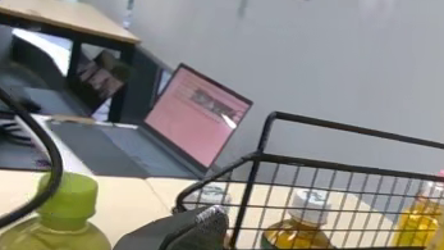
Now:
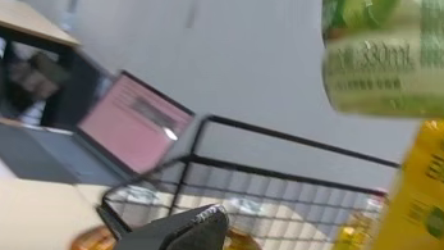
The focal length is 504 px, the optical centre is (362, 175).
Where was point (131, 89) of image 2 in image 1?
[189, 81]
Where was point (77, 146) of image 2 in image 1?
[144, 140]
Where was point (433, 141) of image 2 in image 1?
out of view
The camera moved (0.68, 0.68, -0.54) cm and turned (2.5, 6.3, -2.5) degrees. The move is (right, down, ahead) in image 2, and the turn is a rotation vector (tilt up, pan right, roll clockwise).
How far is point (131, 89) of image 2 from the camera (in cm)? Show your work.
In image 1: (189, 81)
Lens distortion: small
With the camera's turn undone = (189, 81) rotated by (-2.5, -6.3, 2.5) degrees = (130, 91)
Disparity in y = 91 - 89 = 2 px, too small to triangulate
Depth by eye: about 127.7 cm
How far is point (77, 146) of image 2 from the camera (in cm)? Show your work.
In image 1: (144, 140)
Lens distortion: small
With the camera's turn undone = (144, 140) rotated by (-2.5, -6.3, 2.5) degrees = (77, 149)
Disparity in y = 149 - 146 = 3 px, too small to triangulate
Depth by eye: about 119.5 cm
